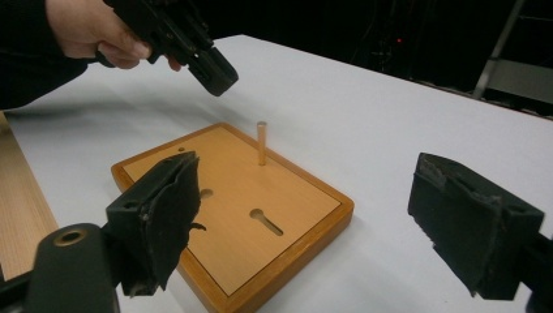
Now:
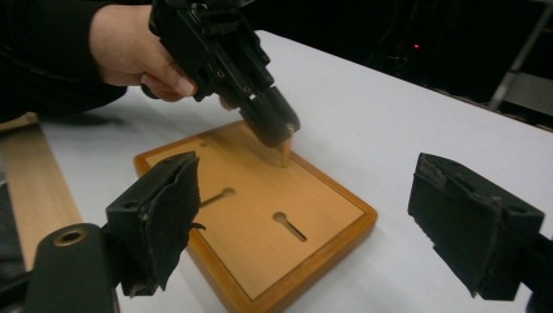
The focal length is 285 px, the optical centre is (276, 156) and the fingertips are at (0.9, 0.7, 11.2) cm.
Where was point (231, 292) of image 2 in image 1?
[208, 290]
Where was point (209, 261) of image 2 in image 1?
[186, 261]
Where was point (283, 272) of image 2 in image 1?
[260, 266]
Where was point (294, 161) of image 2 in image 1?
[270, 158]
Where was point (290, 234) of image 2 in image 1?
[267, 229]
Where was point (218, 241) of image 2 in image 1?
[195, 241]
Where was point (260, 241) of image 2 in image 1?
[237, 239]
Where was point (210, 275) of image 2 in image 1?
[187, 275]
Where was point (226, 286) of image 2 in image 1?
[203, 284]
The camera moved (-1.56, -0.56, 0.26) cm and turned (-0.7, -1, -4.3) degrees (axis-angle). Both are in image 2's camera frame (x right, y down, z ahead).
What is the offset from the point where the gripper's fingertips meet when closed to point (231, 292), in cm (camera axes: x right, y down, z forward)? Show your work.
Same point in image 1: (208, 290)
Lens distortion: small
With the camera's turn undone = (208, 290) rotated by (0.7, 1, 4.3) degrees = (204, 280)
Disparity in x = 204 − 231 = -27 px
Pixels from centre = 204 − 276 = -72 px
Depth = (focal length × move right − pixels from centre × move ahead) / disparity = (285 × (-1.56) − (-72) × 0.26) / (-27) = (-444.6 − (-18.72)) / (-27) = -425.88 / (-27) = 15.8 cm
Right of the camera = (x − centre x) × depth / focal length = (231 − 276) × 15.8 / 285 = -2.5 cm
Down from the camera = (y − centre y) × depth / focal length = (292 − 156) × 15.8 / 285 = 7.5 cm
From the fingertips = (right, down, depth) − fingertips = (-2.5, 7.5, 15.8) − (0.9, 0.7, 11.2) = (-3.4, 6.8, 4.6) cm
Between the fingers? no
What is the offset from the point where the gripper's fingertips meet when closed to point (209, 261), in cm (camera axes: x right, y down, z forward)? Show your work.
Same point in image 1: (186, 261)
Lens distortion: small
With the camera's turn undone = (186, 261) rotated by (0.7, 1, 4.3) degrees = (184, 250)
Disparity in x = 184 − 209 = -25 px
Pixels from centre = 184 − 276 = -92 px
Depth = (focal length × move right − pixels from centre × move ahead) / disparity = (285 × (-1.56) − (-92) × 0.26) / (-25) = (-444.6 − (-23.92)) / (-25) = -420.68 / (-25) = 16.8 cm
Right of the camera = (x − centre x) × depth / focal length = (209 − 276) × 16.8 / 285 = -3.9 cm
Down from the camera = (y − centre y) × depth / focal length = (261 − 156) × 16.8 / 285 = 6.2 cm
From the fingertips = (right, down, depth) − fingertips = (-3.9, 6.2, 16.8) − (0.9, 0.7, 11.2) = (-4.8, 5.5, 5.6) cm
Between the fingers? no
